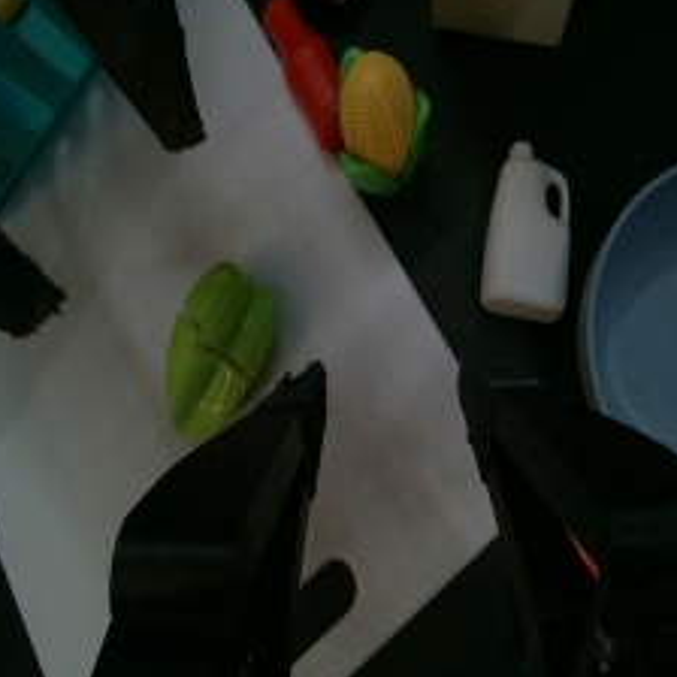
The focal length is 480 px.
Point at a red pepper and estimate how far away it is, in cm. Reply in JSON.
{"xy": [297, 58], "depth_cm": 26.2}
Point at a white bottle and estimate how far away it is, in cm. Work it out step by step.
Pixel: (530, 231)
Endpoints: (488, 229), (569, 235)
Size in pixels = sqrt((569 - 488)**2 + (235 - 229)**2) = 81 px
Real size ~ 3.9 cm
Depth = focal length * real size / size in pixels = 480 * 3.9 / 81 = 23.1 cm
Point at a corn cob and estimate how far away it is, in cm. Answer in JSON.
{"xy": [376, 110], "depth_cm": 21.6}
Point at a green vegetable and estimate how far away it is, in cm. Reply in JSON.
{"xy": [219, 346], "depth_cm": 23.4}
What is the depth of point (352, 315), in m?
0.266
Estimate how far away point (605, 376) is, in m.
0.241
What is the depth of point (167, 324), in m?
0.282
